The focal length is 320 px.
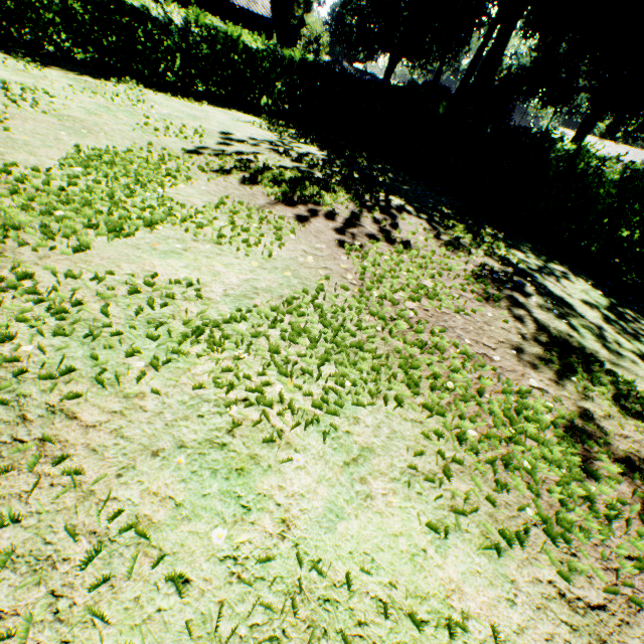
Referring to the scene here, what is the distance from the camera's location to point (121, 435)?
6.46 feet

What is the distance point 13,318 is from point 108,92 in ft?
32.0

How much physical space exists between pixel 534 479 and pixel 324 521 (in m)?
1.69

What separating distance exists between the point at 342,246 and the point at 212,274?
2.24 m

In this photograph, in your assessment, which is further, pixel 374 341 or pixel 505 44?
pixel 505 44

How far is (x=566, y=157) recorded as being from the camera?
830 centimetres

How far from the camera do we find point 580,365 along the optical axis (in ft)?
13.5

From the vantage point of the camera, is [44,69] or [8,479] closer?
[8,479]

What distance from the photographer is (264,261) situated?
4.01 m

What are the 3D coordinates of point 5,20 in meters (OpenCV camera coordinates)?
(-9.11, -8.67, 9.27)

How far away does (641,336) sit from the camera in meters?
5.31

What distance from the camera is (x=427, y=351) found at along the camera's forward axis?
336cm

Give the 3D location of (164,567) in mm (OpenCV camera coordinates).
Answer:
(-763, 1187, 1560)

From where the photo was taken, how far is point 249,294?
133 inches

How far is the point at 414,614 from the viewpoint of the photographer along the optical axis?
5.41ft

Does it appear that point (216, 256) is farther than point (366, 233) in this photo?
No

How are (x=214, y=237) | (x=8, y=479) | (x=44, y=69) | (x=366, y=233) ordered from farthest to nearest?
(x=44, y=69)
(x=366, y=233)
(x=214, y=237)
(x=8, y=479)

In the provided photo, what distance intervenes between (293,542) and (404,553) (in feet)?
2.17

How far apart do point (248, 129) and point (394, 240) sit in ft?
22.8

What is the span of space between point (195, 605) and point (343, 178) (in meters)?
8.45

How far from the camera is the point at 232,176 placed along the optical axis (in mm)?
6238

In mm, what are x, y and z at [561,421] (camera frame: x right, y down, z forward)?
(2345, 969, 3146)

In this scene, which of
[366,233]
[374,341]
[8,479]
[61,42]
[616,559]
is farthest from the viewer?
[61,42]
